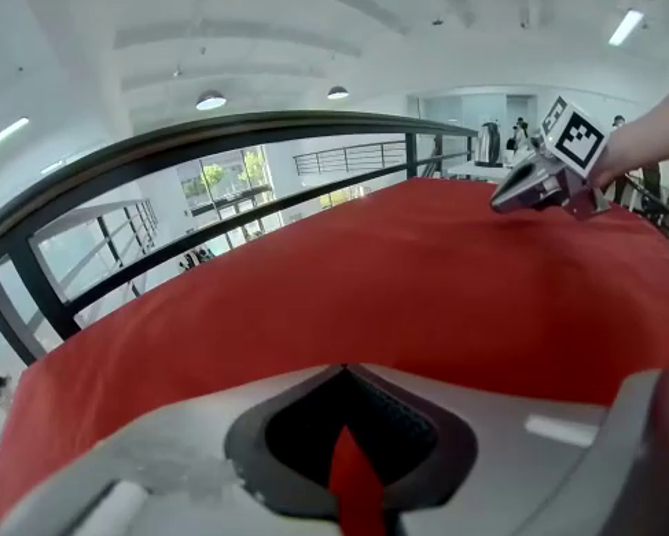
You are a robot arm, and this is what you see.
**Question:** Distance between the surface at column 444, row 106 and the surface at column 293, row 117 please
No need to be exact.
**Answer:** 6.83 meters

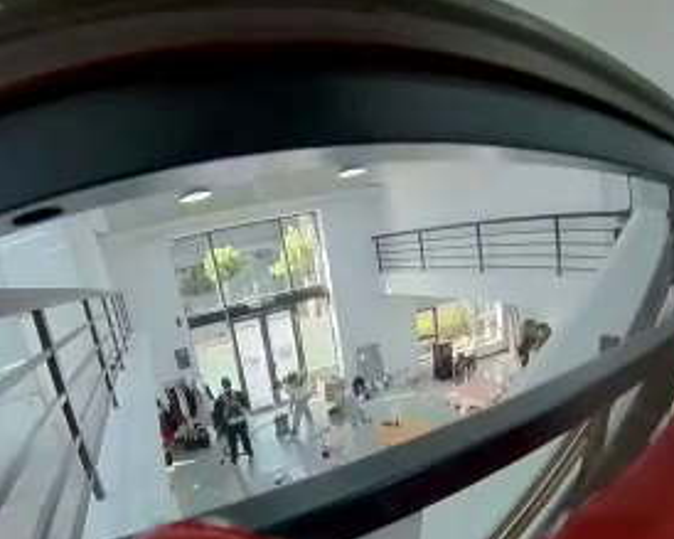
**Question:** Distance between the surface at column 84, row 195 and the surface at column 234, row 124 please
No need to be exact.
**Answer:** 0.05 meters

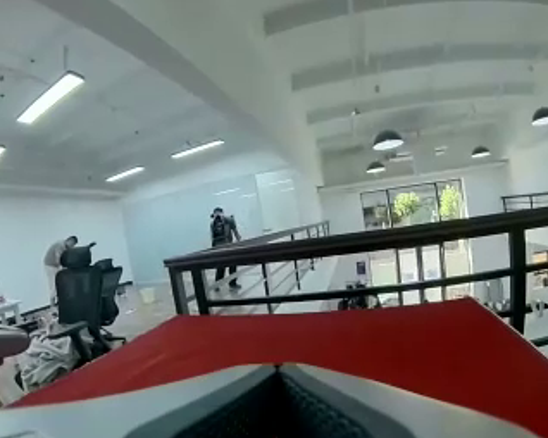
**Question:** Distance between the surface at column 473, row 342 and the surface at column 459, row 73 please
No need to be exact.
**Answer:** 5.61 meters

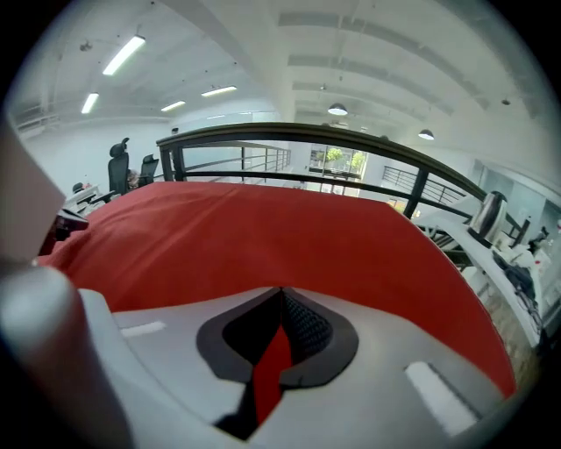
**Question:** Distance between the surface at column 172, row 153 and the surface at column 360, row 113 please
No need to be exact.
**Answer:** 6.74 meters

